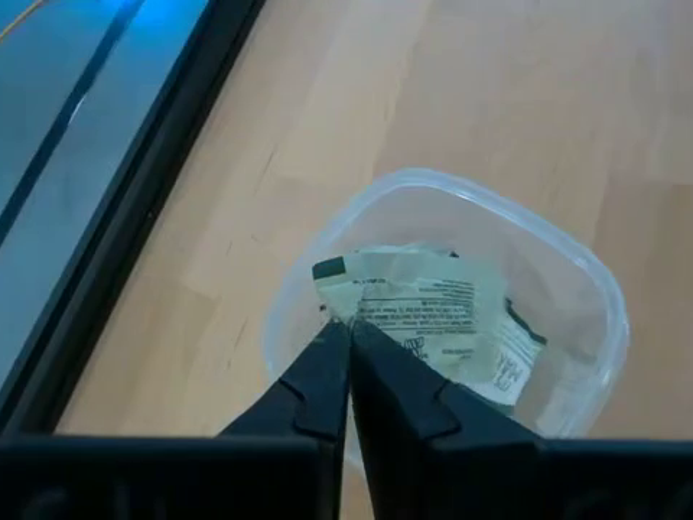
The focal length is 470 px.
Okay, the spot at pixel (383,341) versus the spot at pixel (663,97): which one's closer to the camera?
The spot at pixel (383,341).
Not the pixel distance, the real one: how far is the spot at pixel (383,341) from the pale packet near (428,306)?
Approximately 28 millimeters.
What's the range from the camera to the bin near (599,325)?
Approximately 164 millimeters.
Which is further into the scene, the spot at pixel (625,207) or the spot at pixel (420,257)?
The spot at pixel (625,207).
Please tell me the depth of the spot at pixel (650,84) as seen from the camera.
Approximately 201 millimeters.
How much more distant than the pale packet near (428,306) is the spot at pixel (173,257)?
Approximately 96 millimeters.
